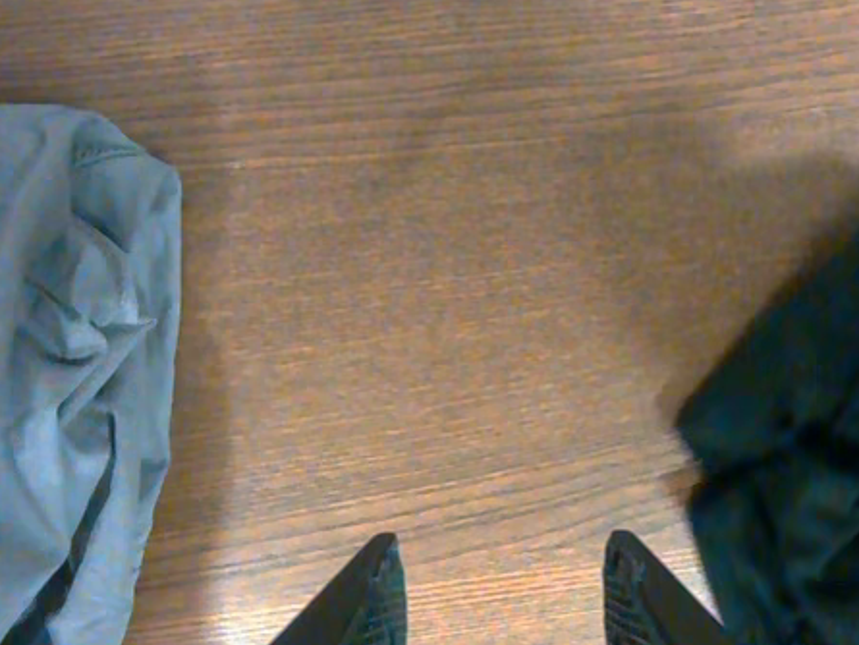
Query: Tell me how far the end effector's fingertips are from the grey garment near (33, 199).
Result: 20.6 centimetres.
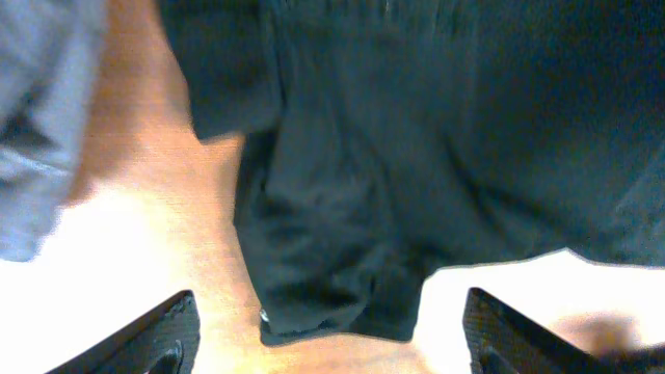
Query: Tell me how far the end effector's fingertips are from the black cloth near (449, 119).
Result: 21.8 centimetres.
